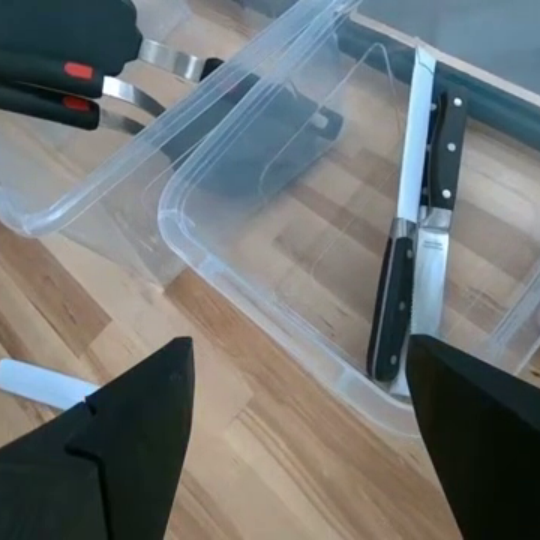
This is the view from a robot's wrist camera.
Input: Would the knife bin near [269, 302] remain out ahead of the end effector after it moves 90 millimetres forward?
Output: Yep
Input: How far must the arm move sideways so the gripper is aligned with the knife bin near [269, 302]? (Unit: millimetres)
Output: 7 millimetres to the left
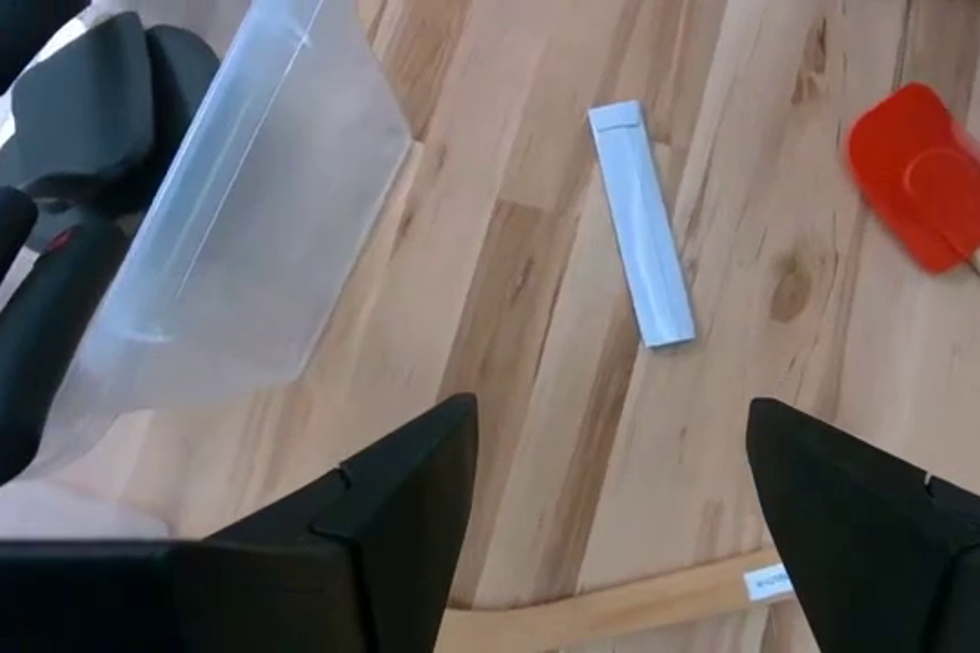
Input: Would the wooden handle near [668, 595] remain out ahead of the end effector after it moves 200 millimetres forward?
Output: Nope
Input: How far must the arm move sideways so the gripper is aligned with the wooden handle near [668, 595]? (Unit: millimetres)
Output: 38 millimetres to the right
